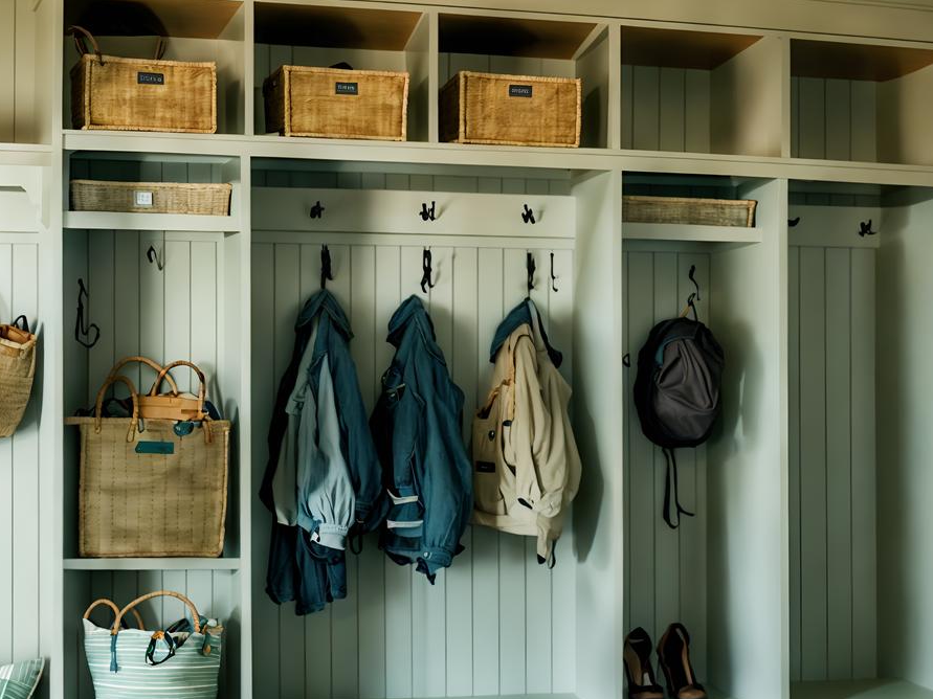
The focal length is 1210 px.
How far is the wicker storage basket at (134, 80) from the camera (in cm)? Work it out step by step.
Endpoints: (71, 78), (217, 78)
Real size: about 39.2 cm
Size in pixels = 217 - 71 = 146 px
Distance from the camera = focal length * real size / size in pixels = 1210 * 39.2 / 146 = 324.9 cm
